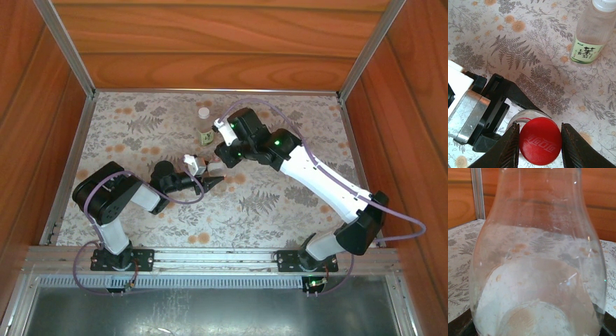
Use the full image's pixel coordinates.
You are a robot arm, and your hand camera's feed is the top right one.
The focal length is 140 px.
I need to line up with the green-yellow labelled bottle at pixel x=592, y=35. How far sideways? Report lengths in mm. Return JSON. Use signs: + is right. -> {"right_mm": 91}
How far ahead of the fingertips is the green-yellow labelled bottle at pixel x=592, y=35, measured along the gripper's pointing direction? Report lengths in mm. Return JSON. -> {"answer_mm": 174}
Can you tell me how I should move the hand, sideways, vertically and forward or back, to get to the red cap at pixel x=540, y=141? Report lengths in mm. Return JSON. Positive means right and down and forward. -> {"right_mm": 0, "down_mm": 1, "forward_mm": -8}
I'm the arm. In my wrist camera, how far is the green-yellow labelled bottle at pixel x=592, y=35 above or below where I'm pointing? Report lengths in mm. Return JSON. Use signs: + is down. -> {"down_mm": -44}
